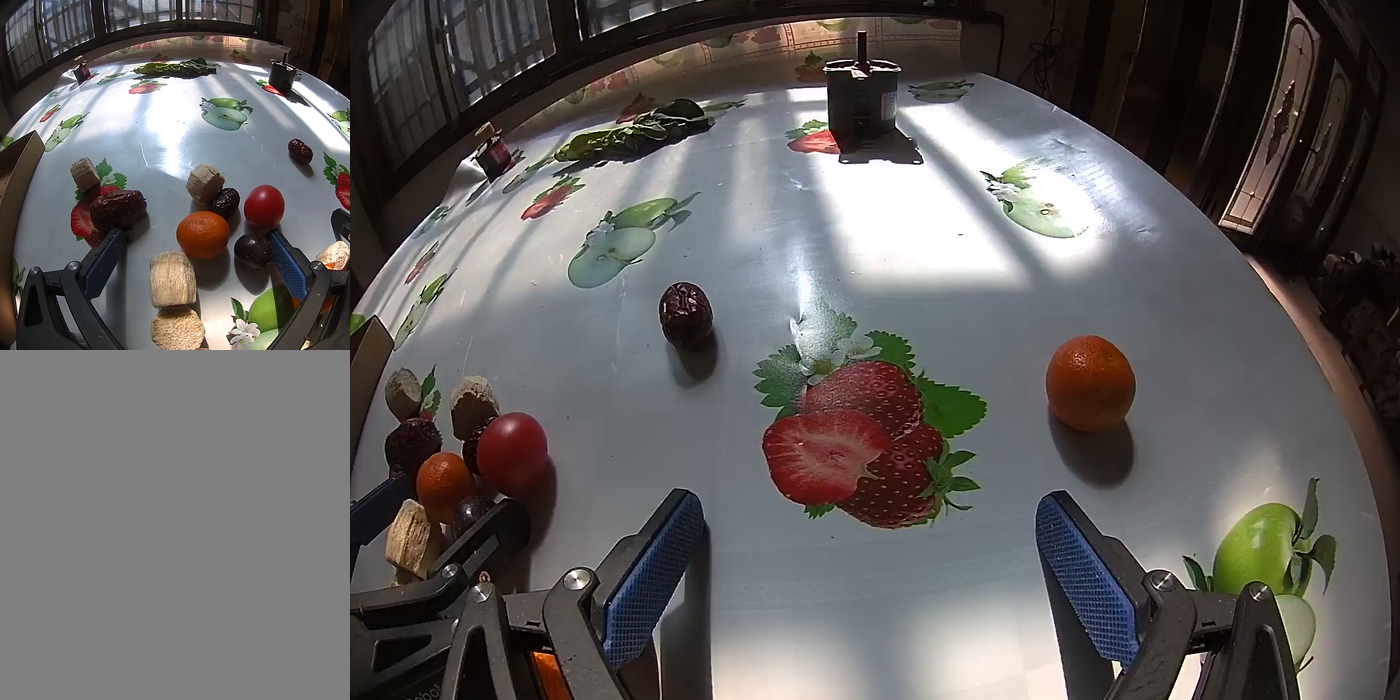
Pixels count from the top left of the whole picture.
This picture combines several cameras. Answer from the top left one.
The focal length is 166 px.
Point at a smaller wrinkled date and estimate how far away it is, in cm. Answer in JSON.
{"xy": [225, 202], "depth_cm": 11.1}
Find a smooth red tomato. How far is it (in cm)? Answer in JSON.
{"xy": [264, 205], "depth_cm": 9.9}
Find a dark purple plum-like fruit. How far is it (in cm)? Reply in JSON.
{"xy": [253, 250], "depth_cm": 8.6}
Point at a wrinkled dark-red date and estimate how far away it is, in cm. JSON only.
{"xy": [119, 209], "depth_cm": 10.1}
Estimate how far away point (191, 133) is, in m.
0.18
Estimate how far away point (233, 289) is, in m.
0.09
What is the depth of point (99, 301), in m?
0.08
